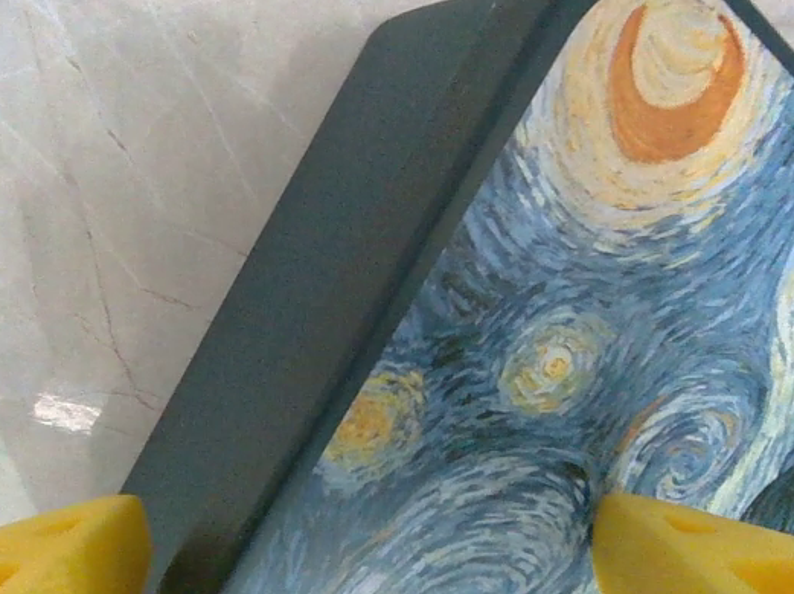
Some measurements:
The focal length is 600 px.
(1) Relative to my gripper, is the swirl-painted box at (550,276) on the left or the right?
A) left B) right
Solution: B)
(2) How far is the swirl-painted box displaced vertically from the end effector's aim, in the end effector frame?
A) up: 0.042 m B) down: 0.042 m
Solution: A)
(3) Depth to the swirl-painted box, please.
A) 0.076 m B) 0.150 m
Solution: A)
